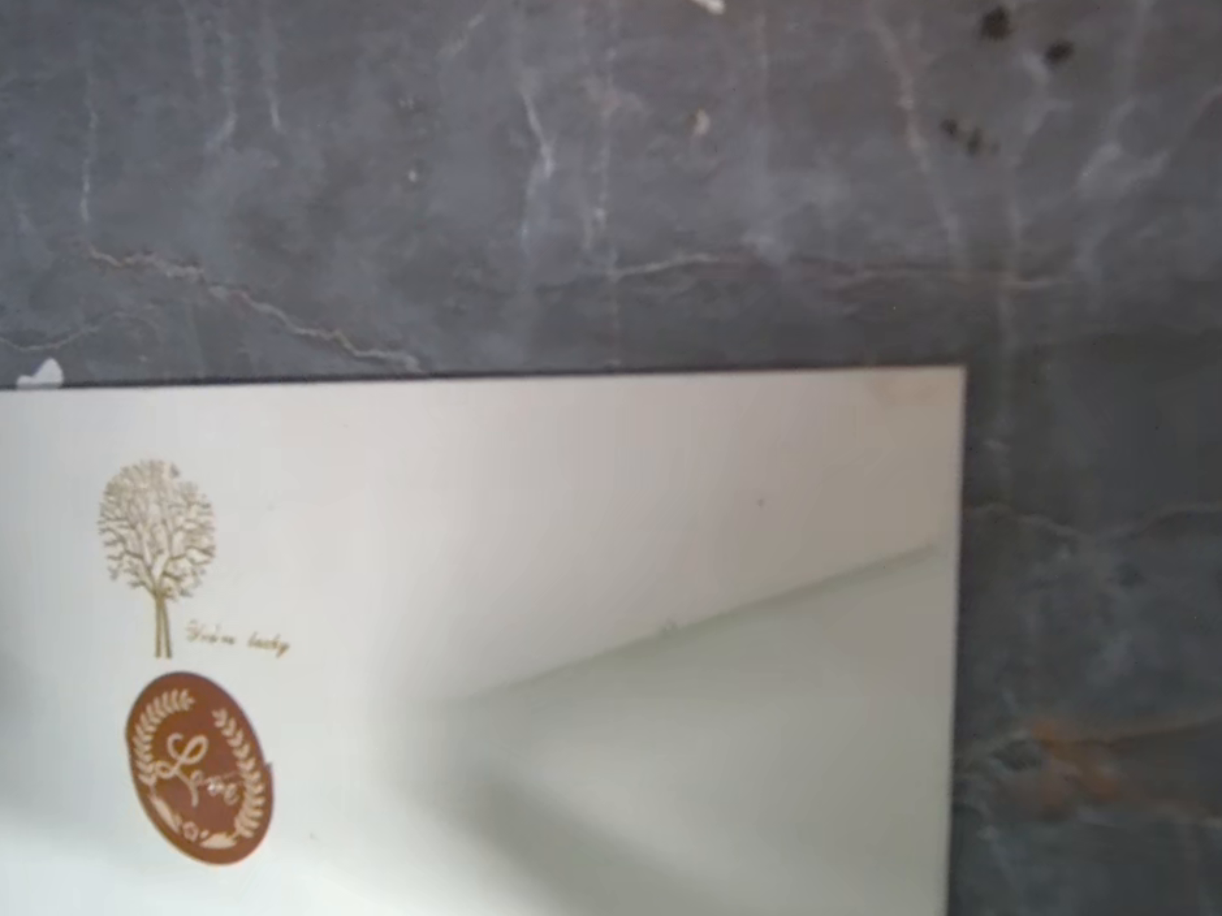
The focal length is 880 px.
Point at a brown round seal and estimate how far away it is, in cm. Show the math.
Position in the image: (201, 767)
Edges: (156, 679), (239, 859)
Span in pixels = sqrt((239 - 156)^2 + (859 - 679)^2) = 198 px
Physical span ≈ 3.1 cm
Depth = focal length * physical span / span in pixels = 880 * 3.1 / 198 = 13.8 cm
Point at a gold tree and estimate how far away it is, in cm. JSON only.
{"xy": [156, 511], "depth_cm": 13.8}
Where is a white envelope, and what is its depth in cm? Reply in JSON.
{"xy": [565, 621], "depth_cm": 11.4}
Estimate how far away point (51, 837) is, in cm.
15.9
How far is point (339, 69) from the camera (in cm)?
11.6
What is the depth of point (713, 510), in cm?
10.5
